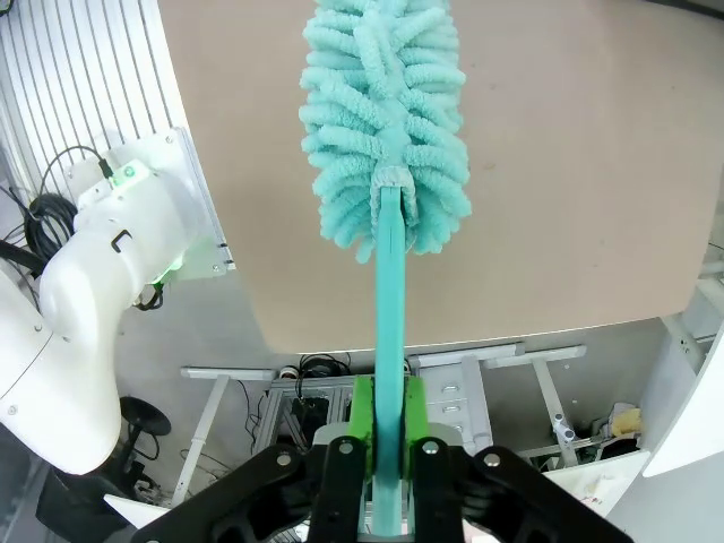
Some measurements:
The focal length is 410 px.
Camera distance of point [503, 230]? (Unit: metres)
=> 0.407 metres
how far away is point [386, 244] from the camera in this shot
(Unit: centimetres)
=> 12.6 centimetres
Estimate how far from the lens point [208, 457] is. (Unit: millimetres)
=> 2341 millimetres
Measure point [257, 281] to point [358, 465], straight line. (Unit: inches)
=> 15.4 inches
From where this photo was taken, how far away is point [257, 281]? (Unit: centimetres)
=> 46.5 centimetres
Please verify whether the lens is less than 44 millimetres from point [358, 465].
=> no
